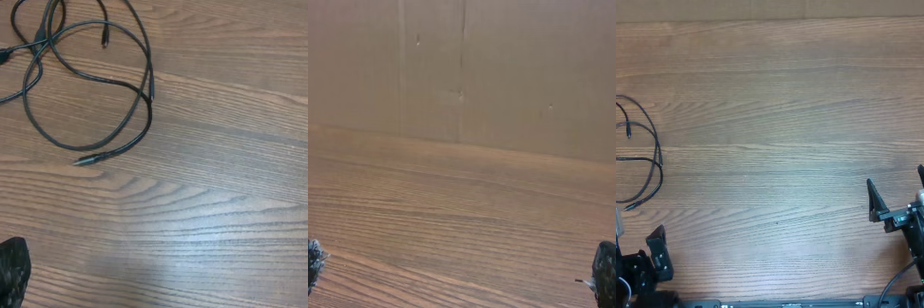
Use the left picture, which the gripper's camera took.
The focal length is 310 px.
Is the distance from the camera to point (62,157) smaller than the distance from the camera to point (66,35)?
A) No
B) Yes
B) Yes

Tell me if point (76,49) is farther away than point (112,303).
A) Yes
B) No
A) Yes

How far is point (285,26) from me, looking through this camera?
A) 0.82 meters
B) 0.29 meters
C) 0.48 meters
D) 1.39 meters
C) 0.48 meters

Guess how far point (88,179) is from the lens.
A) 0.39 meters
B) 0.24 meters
A) 0.39 meters

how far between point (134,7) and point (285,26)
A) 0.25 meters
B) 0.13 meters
A) 0.25 meters

